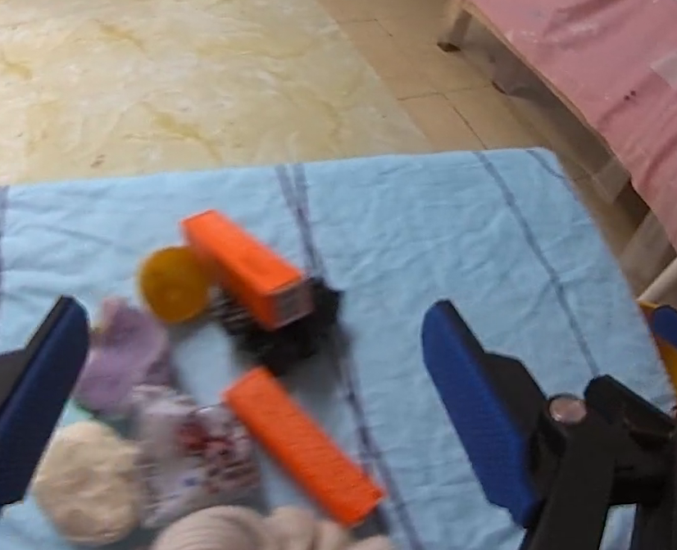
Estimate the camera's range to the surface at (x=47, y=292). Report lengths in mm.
It's 266 mm away.
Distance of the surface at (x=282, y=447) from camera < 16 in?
Yes
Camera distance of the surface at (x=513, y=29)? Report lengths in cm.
151.1 cm, roughly.
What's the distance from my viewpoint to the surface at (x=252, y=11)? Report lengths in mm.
I'd say 1807 mm.
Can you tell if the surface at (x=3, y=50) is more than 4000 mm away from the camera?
No
